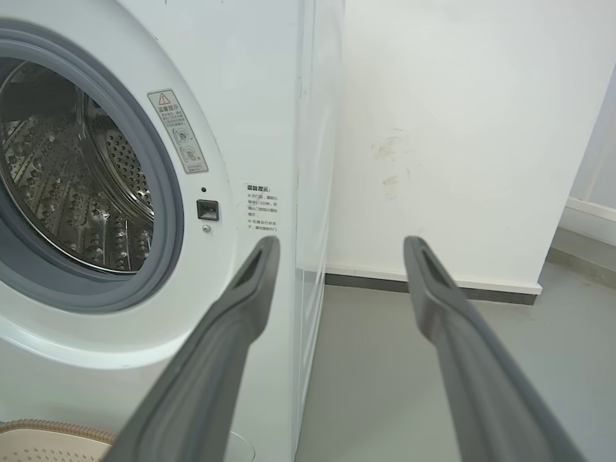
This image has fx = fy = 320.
> What is the true 3D distance from the surface at (295, 359) to the surface at (583, 396)?
about 0.739 metres
> Depth order question: does the surface at (111, 404) come after the surface at (106, 170) going away from the camera? True or false?
false
> From the camera's viewpoint, is the surface at (17, 262) closer in than the surface at (583, 396)? True or false?
true
> Taking depth into account, what's the distance between the surface at (420, 400) and the surface at (17, 262)?
about 0.762 metres
> Which one is less deep in the scene, the surface at (295, 359) or the surface at (341, 166)?
the surface at (295, 359)
